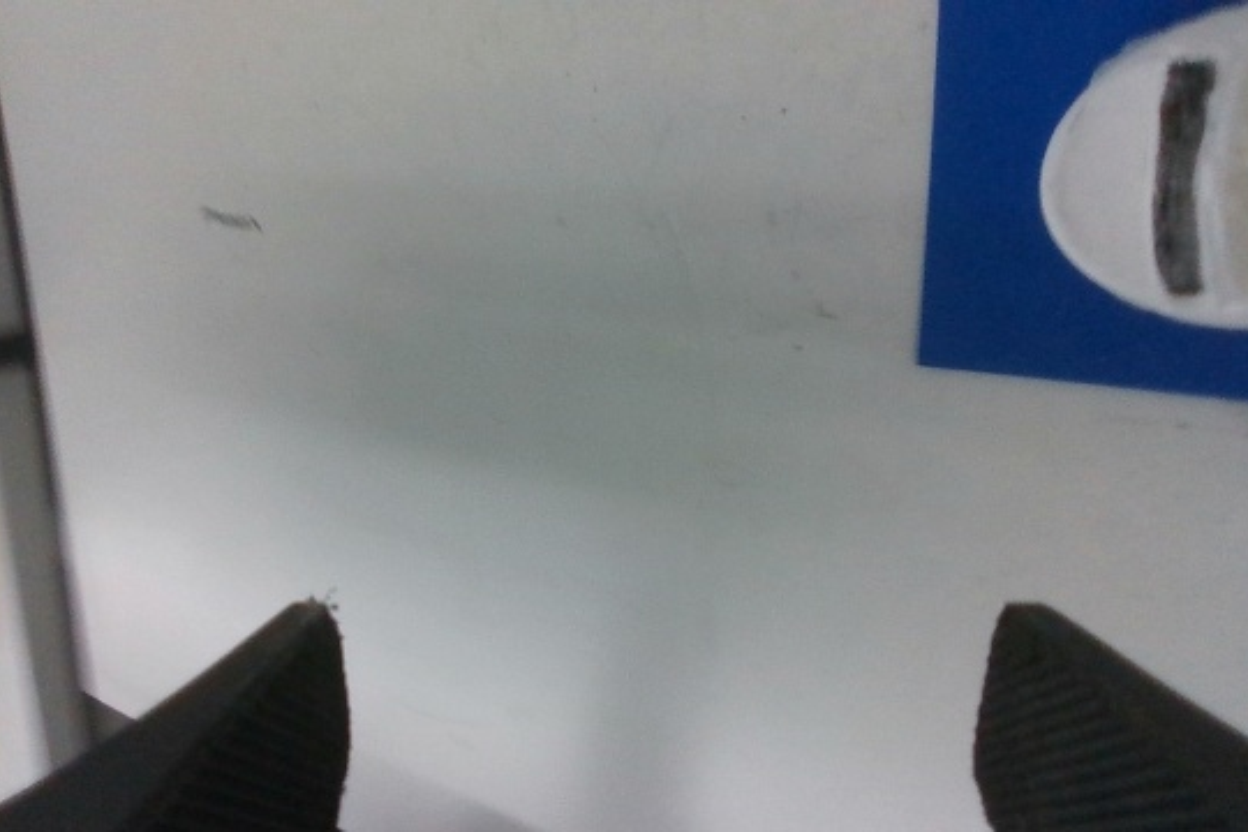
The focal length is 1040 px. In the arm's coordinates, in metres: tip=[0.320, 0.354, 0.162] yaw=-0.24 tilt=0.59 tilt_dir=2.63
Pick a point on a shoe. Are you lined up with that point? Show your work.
Shoe: at (1228, 197)
Going straight down, the gripper lands at: (998, 437)
Error right in the image ≈ 0.044 m
Error up in the image ≈ 0.056 m
Image right, in the arm's axes = (cos(yaw), sin(yaw)) = (cos(-0.24), sin(-0.24)) = (0.971, -0.238)
Image up, in the arm's axes = (-sin(yaw), cos(yaw)) = (0.238, 0.971)
Move = error right * image right + error up * image up = 0.044 * (0.971, -0.238) + 0.056 * (0.238, 0.971) = (0.056, 0.044) m
New position = tip + move = (0.320, 0.354) + (0.056, 0.044) = (0.376, 0.398) m
Distance to move = sqrt(0.056^2 + 0.044^2) = 0.071 m
Lined up (within 0.02 m)? 0.071 >= 0.02, so no
